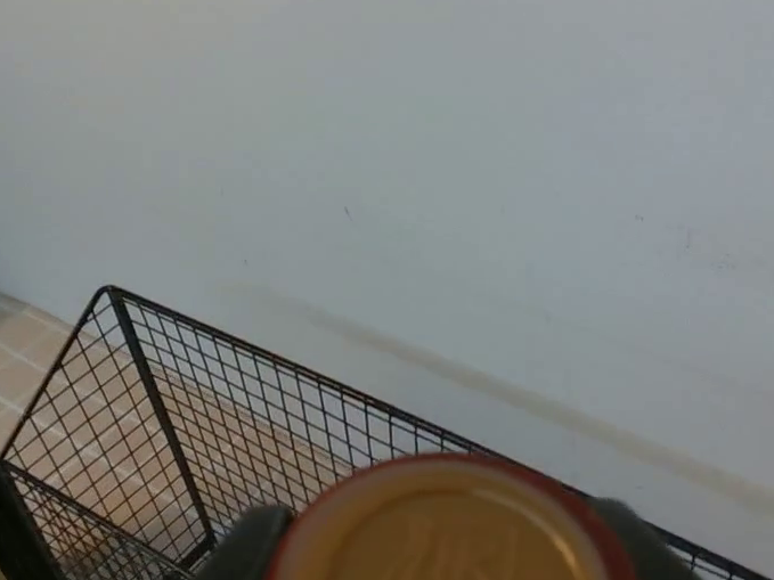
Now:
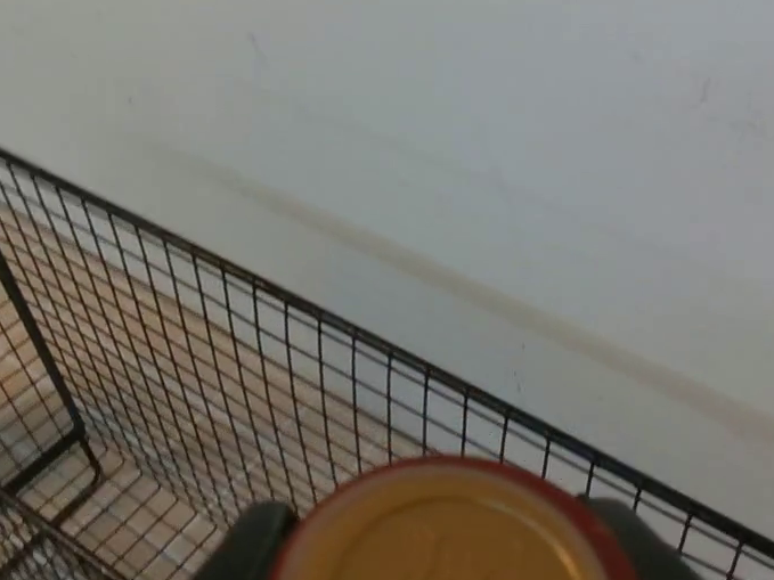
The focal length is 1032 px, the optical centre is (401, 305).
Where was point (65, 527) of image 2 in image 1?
out of view
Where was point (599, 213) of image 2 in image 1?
[629, 331]
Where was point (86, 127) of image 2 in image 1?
[207, 283]
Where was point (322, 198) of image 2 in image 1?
[406, 331]
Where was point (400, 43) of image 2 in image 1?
[464, 210]
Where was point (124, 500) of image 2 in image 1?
out of view
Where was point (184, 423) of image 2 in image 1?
hidden
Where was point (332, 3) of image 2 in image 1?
[410, 183]
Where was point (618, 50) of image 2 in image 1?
[629, 210]
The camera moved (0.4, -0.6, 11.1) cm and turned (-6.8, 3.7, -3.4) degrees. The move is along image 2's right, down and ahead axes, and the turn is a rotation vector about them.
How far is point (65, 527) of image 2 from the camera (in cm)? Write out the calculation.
Same point in image 1: out of view, so can't triangulate
Depth by eye ≈ 58.0 cm
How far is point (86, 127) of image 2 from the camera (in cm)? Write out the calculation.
Same point in image 1: (207, 283)
Lens distortion: small
Without the rotation = (207, 283) rotated by (6.8, -3.7, 3.4) degrees = (140, 145)
Shift in x = 140 - 86 = 54 px
Pixels from centre = 140 - 401 = -261 px
Depth = (focal length · move right - pixels from centre · move ahead) / shift = (1032 · 0.4 - (-261) · 11.1) / 54 = (412.8 - (-2897.1)) / 54 = 3309.9 / 54 = 61.3 cm
